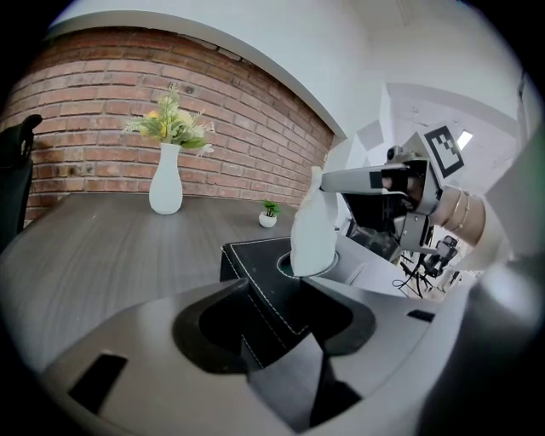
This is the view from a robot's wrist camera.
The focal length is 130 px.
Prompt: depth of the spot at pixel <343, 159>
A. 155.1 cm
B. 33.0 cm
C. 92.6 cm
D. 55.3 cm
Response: C

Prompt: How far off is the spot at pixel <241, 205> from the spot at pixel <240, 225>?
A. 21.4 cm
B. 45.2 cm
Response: A

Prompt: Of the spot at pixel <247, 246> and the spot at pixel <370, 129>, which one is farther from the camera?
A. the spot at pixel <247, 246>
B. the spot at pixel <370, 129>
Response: B

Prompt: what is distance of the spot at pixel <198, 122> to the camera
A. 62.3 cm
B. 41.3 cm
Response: B

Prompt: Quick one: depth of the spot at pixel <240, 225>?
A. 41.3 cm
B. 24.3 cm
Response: A

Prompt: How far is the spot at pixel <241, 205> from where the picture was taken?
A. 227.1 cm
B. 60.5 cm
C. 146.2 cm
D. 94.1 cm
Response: B

